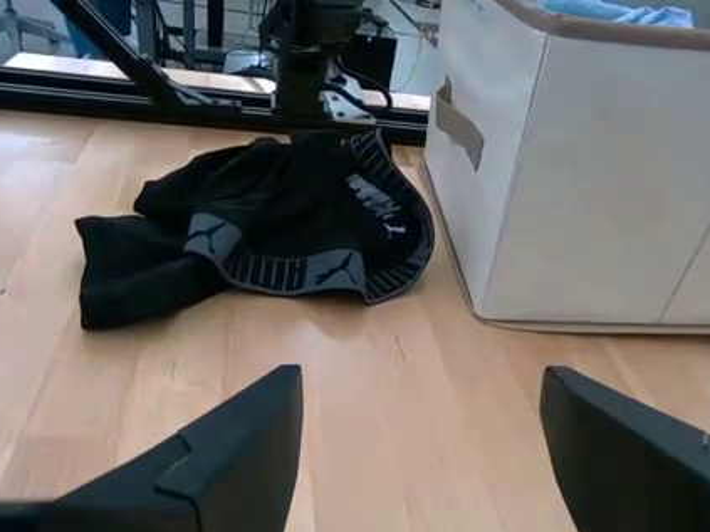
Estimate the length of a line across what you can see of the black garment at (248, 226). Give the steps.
Physical span ≈ 24.1 cm
Endpoints: (83, 243), (427, 209)
Apparent span = √((427 − 83)² + (243 − 209)²) = 346 px
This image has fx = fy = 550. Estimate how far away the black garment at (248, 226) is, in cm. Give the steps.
Depth = focal length × physical span ÷ apparent span = 550 × 24.1 ÷ 346 = 38.3 cm
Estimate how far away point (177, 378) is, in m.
0.313
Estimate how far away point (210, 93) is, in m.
0.609
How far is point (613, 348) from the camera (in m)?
0.397
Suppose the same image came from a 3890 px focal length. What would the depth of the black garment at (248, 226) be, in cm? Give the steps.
Depth = focal length × physical span ÷ apparent span = 3890 × 24.1 ÷ 346 = 271.0 cm
